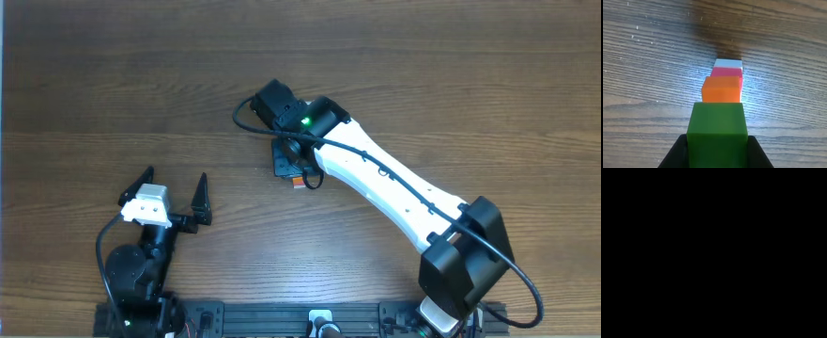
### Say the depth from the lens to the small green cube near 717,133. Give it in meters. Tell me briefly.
Somewhere near 0.087 m.

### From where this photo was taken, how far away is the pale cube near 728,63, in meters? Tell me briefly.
I'd estimate 0.191 m.

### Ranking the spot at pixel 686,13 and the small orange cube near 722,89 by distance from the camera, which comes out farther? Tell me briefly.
Farther: the spot at pixel 686,13

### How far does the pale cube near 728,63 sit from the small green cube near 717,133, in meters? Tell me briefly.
0.112 m or so.

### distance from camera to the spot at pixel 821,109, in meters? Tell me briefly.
That's 0.215 m.

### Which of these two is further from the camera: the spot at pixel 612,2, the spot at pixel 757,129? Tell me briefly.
The spot at pixel 757,129 is farther.

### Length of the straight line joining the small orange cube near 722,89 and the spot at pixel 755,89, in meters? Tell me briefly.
Somewhere around 0.084 m.

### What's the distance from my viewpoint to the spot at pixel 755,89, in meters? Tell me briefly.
That's 0.214 m.

